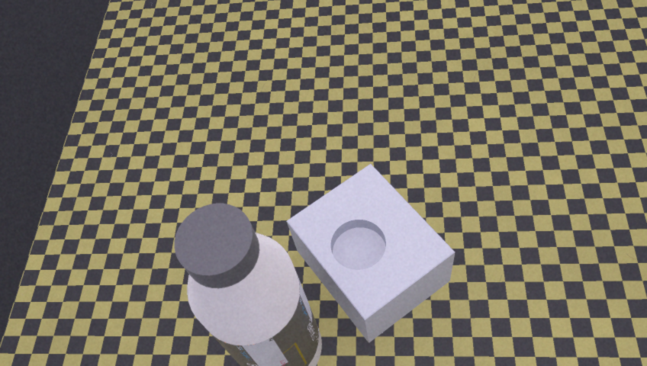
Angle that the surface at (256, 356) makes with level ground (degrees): 90 degrees
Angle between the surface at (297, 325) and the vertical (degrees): 0 degrees
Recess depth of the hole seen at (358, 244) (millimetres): 10 millimetres
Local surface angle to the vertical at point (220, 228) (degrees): 90 degrees
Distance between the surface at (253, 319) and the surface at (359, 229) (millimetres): 115 millimetres
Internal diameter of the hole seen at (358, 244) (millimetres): 31 millimetres
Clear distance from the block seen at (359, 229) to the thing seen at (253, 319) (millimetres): 18 millimetres
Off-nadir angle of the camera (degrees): 32 degrees
